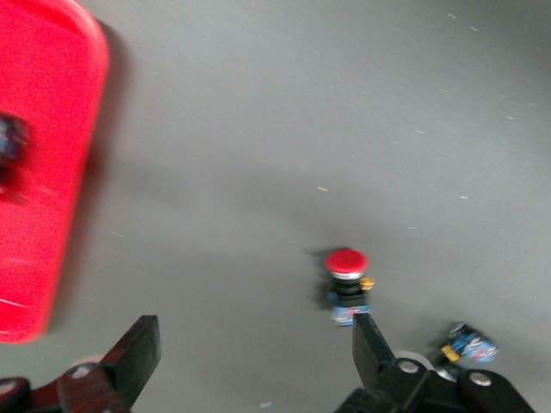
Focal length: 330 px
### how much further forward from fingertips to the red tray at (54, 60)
About 12.8 cm, forward only.

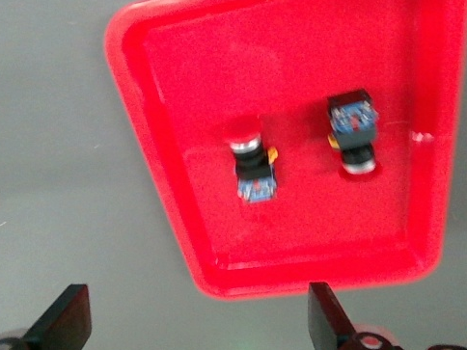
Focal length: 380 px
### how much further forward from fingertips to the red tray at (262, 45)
About 15.8 cm, forward only.

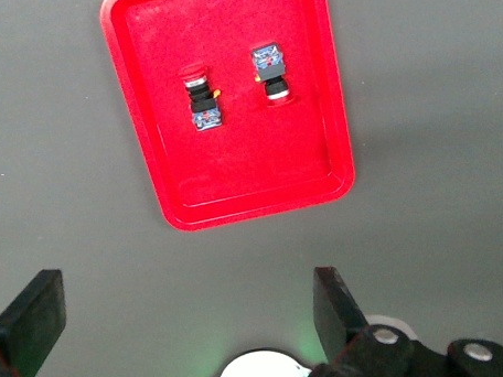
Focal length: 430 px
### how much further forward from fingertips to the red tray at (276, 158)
About 42.5 cm, forward only.

